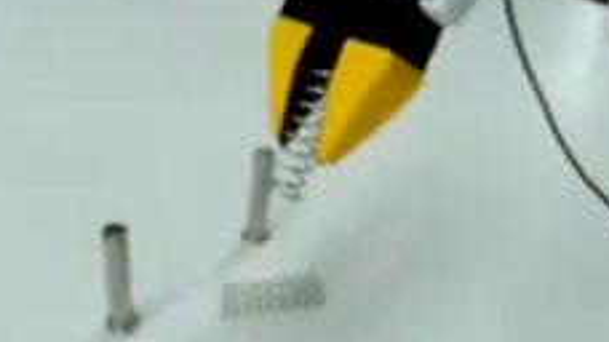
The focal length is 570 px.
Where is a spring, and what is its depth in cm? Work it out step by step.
Position in the image: (295, 292)
Opposite edges: (223, 302), (324, 289)
Apparent size = sqrt((324 - 223)^2 + (302 - 289)^2) = 102 px
Physical size ≈ 5.2 cm
Distance = focal length * physical size / apparent size = 570 * 5.2 / 102 = 29.1 cm
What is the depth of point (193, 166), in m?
0.390
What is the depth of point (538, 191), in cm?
42.1
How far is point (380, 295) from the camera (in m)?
0.306
